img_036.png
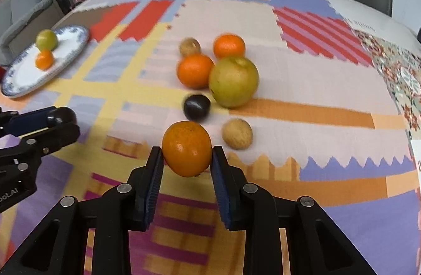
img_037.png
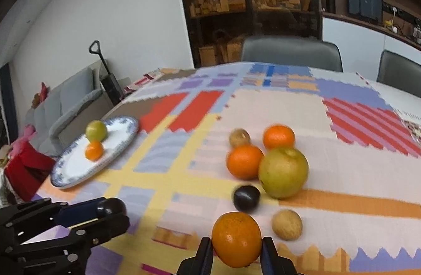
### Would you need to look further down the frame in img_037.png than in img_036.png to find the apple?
Yes

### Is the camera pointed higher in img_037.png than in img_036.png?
Yes

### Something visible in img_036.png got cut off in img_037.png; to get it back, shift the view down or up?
Down

